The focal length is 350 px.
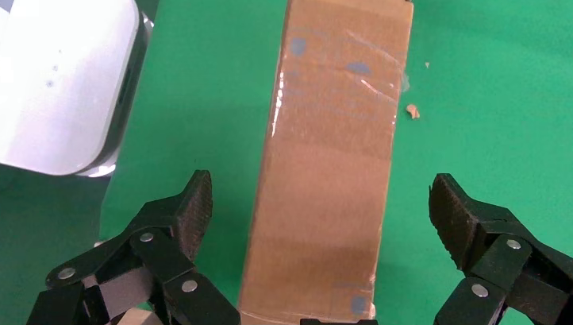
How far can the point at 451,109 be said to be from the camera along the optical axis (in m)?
0.393

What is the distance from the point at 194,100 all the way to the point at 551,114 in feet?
1.358

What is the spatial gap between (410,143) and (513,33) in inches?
7.42

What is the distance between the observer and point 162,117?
388 mm

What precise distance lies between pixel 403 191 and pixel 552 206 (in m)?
0.173

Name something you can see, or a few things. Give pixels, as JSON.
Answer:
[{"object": "taped box", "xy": [332, 151]}]

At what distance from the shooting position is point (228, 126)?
385mm

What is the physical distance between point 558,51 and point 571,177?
0.152m

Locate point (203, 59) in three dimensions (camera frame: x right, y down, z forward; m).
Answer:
(-0.093, -0.116, 0.394)

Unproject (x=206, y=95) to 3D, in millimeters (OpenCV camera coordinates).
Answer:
(-88, -74, 389)

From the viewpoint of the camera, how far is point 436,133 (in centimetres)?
39.0

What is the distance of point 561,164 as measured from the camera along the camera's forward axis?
384 millimetres

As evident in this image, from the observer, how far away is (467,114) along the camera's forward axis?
392mm

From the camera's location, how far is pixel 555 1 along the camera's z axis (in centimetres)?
40.7

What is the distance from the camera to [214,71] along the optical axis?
392 millimetres
